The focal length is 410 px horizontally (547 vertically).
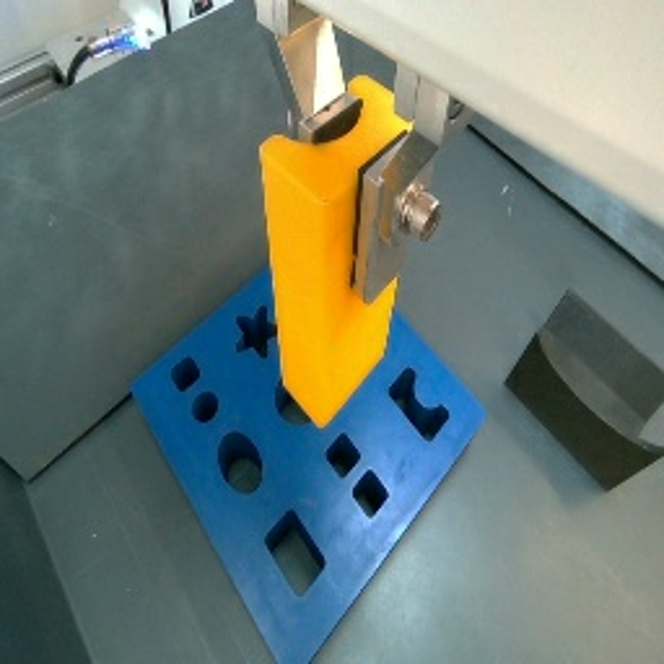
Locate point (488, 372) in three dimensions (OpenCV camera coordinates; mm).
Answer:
(177, 30, 435)

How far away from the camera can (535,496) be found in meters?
0.380

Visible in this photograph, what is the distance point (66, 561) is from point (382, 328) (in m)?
0.333

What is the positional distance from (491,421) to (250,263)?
289mm

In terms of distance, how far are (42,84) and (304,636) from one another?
0.734 meters

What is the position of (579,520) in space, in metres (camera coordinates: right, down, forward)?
(0.237, 0.129, 0.373)

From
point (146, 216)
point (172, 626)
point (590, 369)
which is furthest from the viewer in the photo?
point (590, 369)

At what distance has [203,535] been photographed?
0.360 meters

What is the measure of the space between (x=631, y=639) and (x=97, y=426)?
0.498 metres

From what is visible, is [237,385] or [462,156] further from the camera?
[462,156]

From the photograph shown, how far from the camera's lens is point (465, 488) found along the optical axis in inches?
15.03

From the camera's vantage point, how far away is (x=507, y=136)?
582mm

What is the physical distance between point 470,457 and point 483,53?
0.370 meters

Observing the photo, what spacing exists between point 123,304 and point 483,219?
0.436 metres

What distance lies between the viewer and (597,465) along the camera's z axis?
0.378 metres

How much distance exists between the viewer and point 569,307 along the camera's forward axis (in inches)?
17.18

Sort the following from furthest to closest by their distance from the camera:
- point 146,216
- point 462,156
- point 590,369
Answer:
point 462,156 → point 590,369 → point 146,216

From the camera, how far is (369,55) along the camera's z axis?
0.501 m

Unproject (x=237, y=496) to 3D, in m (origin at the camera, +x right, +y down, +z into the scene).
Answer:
(-0.070, 0.097, 0.325)

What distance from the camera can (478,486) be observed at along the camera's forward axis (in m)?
0.383

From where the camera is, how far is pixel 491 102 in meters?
0.069

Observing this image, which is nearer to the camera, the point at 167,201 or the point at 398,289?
the point at 167,201
